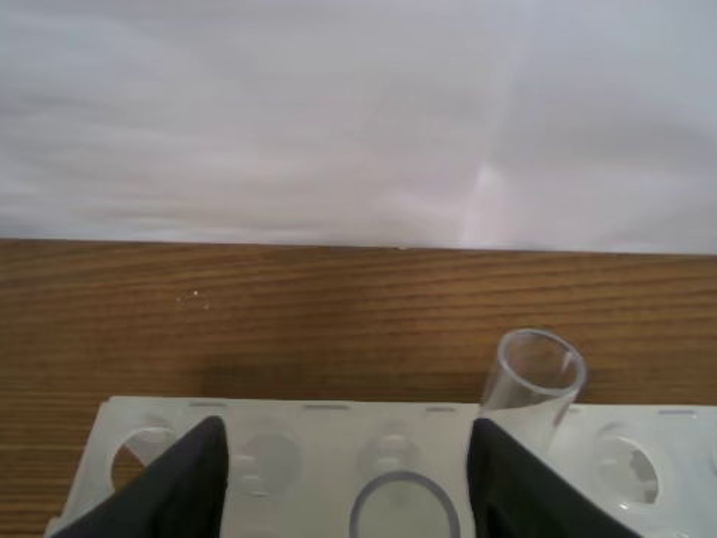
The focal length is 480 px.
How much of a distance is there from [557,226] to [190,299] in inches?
8.40

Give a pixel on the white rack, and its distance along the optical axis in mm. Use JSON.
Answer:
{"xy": [311, 426], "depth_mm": 127}

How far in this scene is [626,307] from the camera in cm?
27.1

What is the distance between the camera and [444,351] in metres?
0.248

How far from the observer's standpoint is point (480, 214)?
0.904 ft

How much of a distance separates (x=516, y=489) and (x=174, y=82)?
217 millimetres

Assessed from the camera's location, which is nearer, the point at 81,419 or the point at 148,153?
the point at 81,419

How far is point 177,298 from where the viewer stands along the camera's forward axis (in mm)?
267

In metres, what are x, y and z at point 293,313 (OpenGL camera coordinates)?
(-0.035, -0.024, -0.262)

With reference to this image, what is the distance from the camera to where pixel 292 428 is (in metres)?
0.127

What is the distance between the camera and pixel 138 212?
27.9 cm

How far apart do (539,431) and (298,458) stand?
0.204 feet

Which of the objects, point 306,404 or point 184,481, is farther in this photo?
point 306,404

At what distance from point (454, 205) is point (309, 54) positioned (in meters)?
0.113

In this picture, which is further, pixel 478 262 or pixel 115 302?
pixel 478 262

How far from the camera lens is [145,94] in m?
0.223

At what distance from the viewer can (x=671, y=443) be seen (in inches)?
4.94

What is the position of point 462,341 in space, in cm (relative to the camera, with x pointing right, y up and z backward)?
(5.4, -3.8, -25.2)
